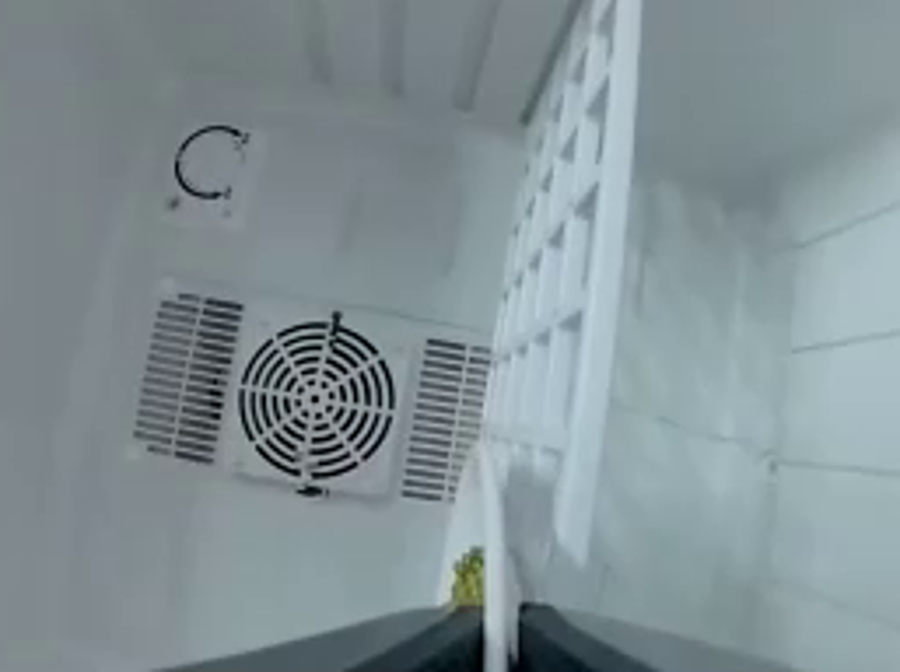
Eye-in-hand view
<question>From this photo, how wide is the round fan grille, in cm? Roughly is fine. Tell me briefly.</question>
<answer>8 cm</answer>
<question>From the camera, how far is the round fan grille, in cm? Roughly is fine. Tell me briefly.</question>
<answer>27 cm, roughly.</answer>
